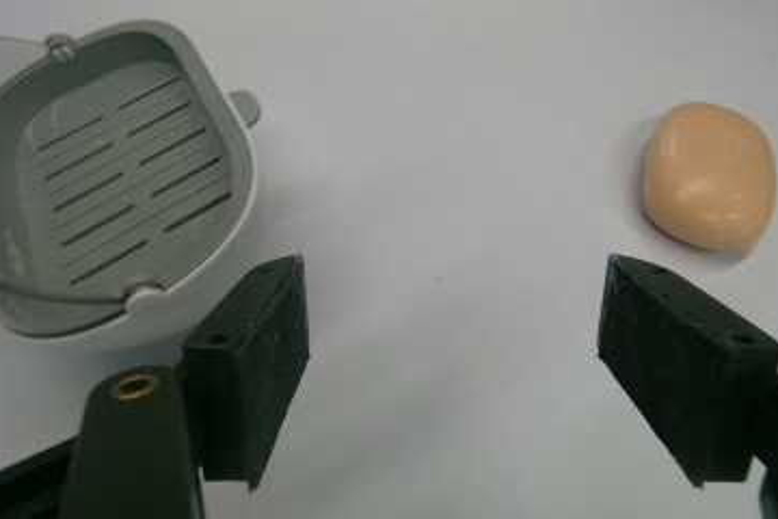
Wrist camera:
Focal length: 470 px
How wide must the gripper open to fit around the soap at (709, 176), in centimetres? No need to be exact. 6 centimetres
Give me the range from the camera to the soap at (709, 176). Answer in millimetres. Roughly 204 millimetres.
